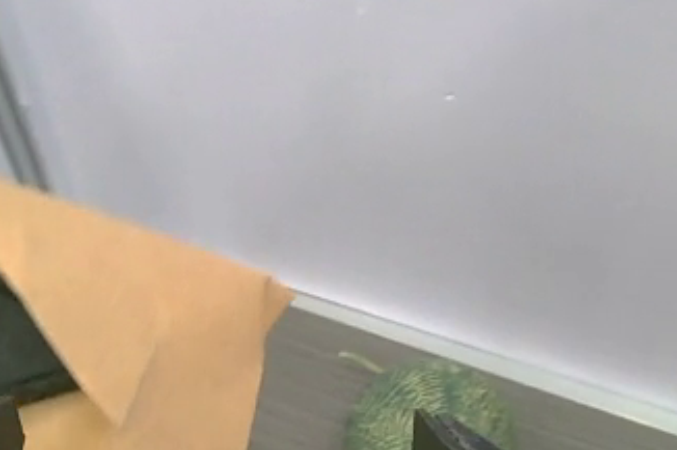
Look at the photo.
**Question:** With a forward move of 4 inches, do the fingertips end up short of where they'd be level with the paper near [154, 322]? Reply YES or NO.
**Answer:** NO

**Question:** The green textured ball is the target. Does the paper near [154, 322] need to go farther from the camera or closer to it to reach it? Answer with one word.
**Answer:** farther

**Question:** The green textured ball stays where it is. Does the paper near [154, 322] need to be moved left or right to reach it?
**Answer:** right

